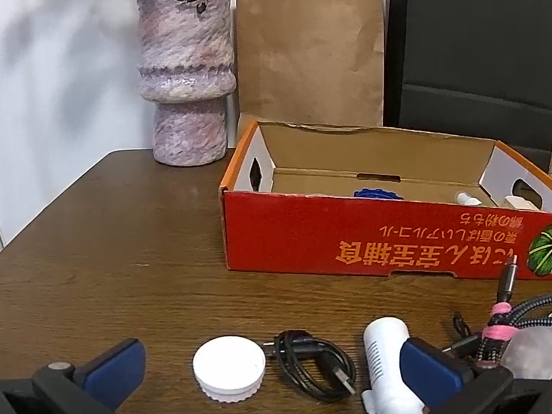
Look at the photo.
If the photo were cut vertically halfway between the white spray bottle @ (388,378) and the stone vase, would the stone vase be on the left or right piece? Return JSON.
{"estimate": "left"}
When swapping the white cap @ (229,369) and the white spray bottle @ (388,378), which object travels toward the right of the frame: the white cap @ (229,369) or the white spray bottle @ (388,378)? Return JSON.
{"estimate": "the white cap"}
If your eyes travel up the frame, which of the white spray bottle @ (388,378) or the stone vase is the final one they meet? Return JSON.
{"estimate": "the stone vase"}
